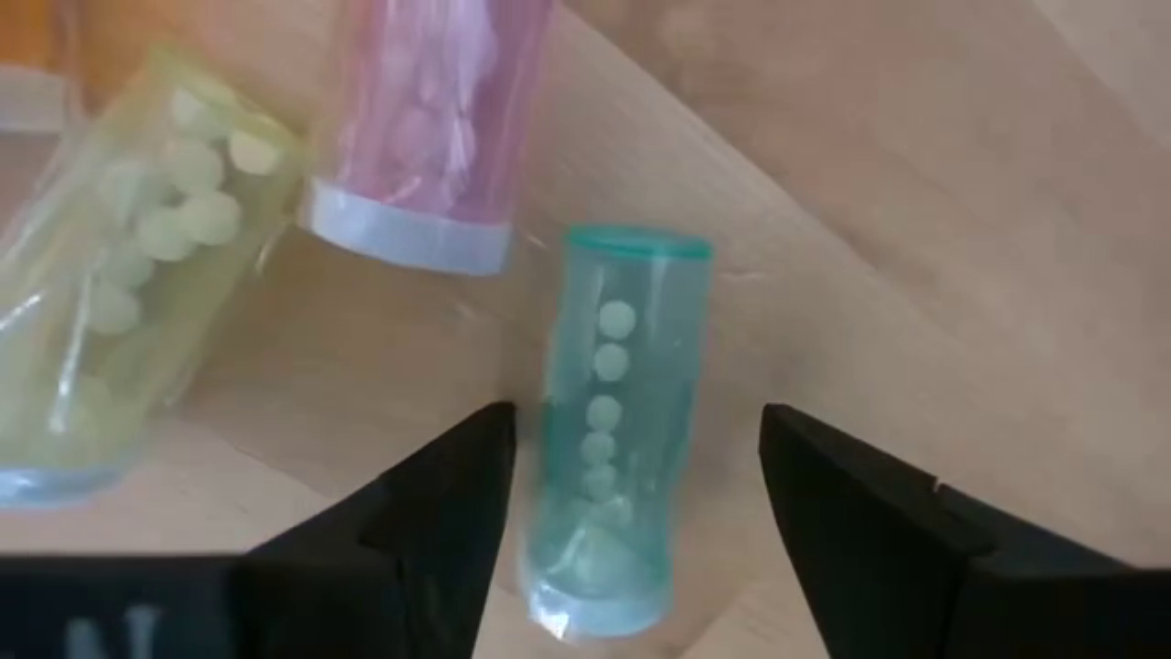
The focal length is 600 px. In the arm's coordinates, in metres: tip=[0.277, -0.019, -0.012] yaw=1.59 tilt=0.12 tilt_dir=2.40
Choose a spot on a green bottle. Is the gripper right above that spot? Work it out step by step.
Green bottle: at (617, 425)
Going straight down, the gripper lands at: (644, 432)
Error right in the image: about -0.006 m
Error up in the image: about 0.003 m
Image right, in the arm's axes = (cos(yaw), sin(yaw)) = (cos(1.59), sin(1.59)) = (-0.019, 1.000)
Image up, in the arm's axes = (-sin(yaw), cos(yaw)) = (-1.000, -0.019)
Move = error right * image right + error up * image up = -0.006 * (-0.019, 1.000) + 0.003 * (-1.000, -0.019) = (-0.003, -0.006) m
Target = tip + move = (0.277, -0.019) + (-0.003, -0.006) = (0.274, -0.025) m
Distance to move = sqrt((-0.003)^2 + (-0.006)^2) = 0.007 m
Lined up (within 0.02 m)? 0.007 < 0.02, so yes
